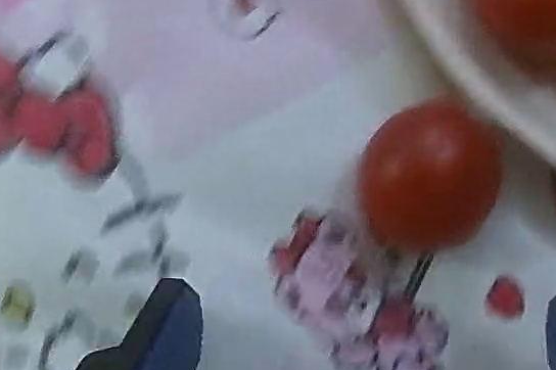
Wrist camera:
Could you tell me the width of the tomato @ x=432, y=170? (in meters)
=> ~0.031 m
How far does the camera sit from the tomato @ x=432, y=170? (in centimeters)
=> ~12.8 cm
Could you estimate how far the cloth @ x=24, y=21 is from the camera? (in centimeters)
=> ~14.6 cm
